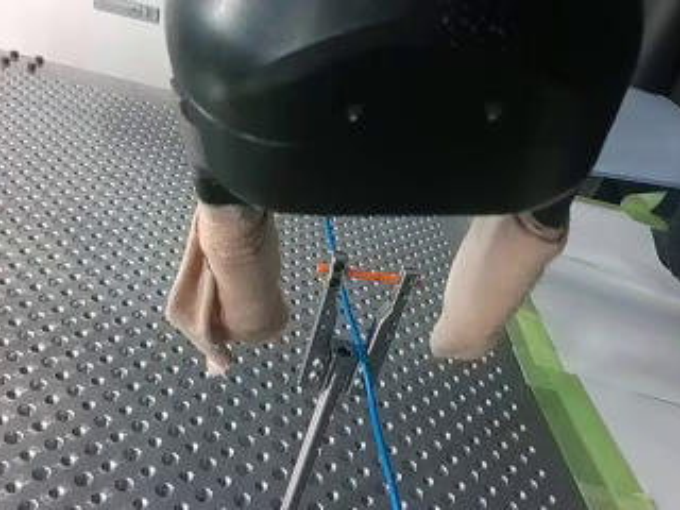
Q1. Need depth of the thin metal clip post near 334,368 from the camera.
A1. ~26.0 centimetres

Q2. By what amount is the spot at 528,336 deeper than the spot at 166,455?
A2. ~20.9 centimetres

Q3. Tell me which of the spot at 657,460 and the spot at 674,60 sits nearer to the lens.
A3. The spot at 657,460

